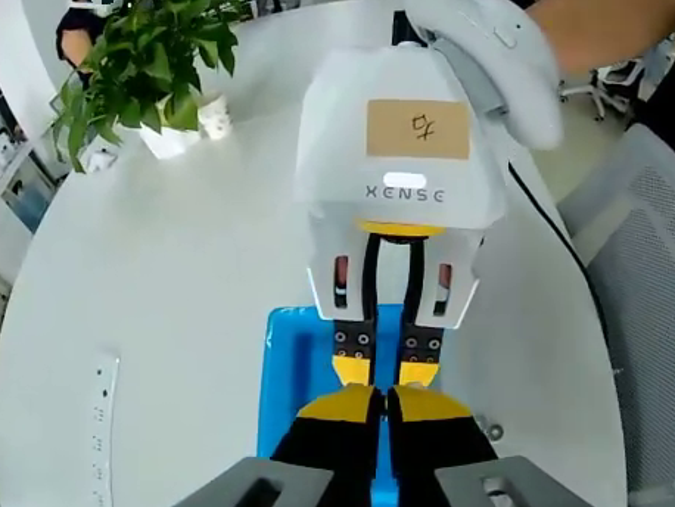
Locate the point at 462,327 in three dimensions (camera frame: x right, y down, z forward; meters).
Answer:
(0.116, 0.071, 0.272)

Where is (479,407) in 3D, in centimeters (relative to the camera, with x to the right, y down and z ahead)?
(11.9, 13.7, 22.7)

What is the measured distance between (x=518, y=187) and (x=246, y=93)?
60.0 cm

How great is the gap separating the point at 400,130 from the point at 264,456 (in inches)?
9.27

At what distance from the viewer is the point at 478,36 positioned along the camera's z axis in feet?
0.197

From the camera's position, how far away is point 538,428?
201mm

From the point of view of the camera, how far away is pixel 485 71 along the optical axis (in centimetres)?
6.6

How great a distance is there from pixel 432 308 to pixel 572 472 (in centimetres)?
23.3

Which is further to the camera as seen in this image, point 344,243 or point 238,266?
point 238,266

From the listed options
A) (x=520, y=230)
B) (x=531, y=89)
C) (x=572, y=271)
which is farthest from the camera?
(x=520, y=230)

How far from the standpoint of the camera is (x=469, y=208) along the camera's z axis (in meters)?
0.071

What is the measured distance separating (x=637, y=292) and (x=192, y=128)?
65.3 cm

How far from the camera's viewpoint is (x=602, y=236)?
0.279 m

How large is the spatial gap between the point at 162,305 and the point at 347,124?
14.55 inches

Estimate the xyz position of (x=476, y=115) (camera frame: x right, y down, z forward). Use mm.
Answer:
(39, -39, 76)

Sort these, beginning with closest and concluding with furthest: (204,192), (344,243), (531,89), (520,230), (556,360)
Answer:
1. (531,89)
2. (344,243)
3. (556,360)
4. (520,230)
5. (204,192)

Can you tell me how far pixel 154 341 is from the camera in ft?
1.060

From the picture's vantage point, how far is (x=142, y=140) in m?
0.632

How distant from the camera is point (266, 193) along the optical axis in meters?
0.420

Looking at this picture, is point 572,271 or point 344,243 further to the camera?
point 572,271

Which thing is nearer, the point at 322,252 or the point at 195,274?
the point at 322,252

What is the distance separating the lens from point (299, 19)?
3.327 feet

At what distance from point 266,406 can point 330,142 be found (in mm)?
214
